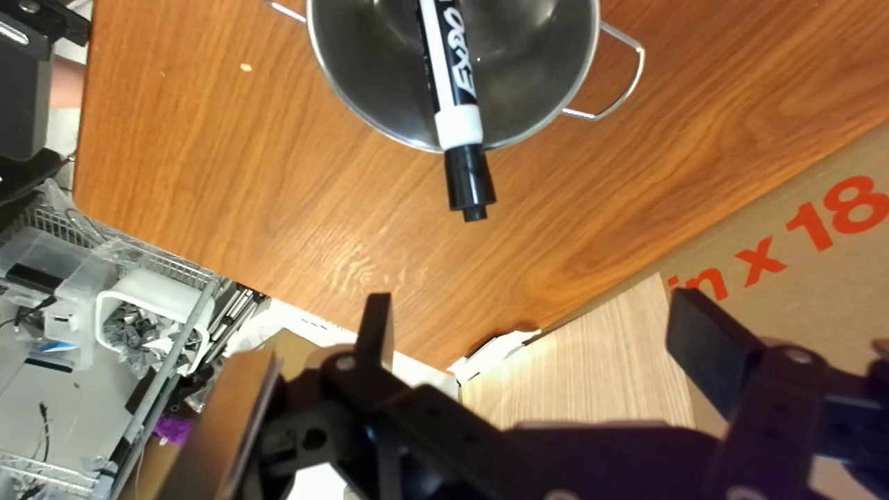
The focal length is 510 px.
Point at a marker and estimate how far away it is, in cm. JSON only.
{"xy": [442, 26], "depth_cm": 19.1}
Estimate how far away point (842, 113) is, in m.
0.239
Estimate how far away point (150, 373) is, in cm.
162.6
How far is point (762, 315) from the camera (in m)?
0.257
